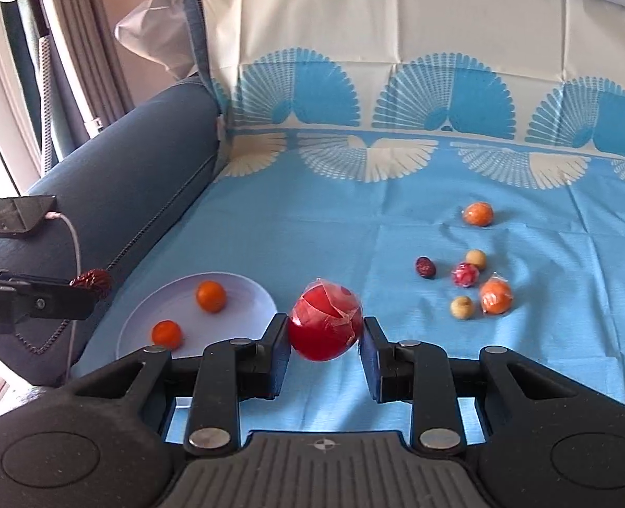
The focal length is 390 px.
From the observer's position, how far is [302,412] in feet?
1.20

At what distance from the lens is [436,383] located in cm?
7.8

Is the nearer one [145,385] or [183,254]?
[145,385]

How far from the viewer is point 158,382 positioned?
82 millimetres

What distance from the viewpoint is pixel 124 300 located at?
489 millimetres

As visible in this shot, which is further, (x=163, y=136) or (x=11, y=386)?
(x=163, y=136)

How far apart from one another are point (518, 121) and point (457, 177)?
188 millimetres

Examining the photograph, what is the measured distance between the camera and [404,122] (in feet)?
2.32

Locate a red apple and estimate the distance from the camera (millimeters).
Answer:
[325,319], 129 millimeters

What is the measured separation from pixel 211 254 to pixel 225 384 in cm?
50.3

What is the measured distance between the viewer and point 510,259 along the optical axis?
0.47 m

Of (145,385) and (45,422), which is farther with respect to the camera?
(145,385)

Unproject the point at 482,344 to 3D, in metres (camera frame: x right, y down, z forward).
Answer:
(0.182, 0.100, 0.386)

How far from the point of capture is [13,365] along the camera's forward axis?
35.2 centimetres

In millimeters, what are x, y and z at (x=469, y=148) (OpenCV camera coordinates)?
(293, -195, 670)

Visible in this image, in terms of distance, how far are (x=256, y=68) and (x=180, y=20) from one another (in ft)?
0.77

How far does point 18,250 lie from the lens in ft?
1.29

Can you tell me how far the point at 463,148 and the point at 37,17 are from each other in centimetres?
99.0
